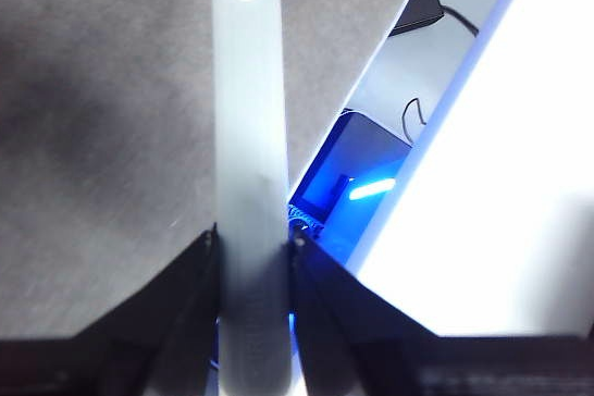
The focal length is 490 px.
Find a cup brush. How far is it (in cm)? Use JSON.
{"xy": [249, 100], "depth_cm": 11.6}
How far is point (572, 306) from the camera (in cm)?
28.6
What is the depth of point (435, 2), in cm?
115.2
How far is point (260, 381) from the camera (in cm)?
11.1
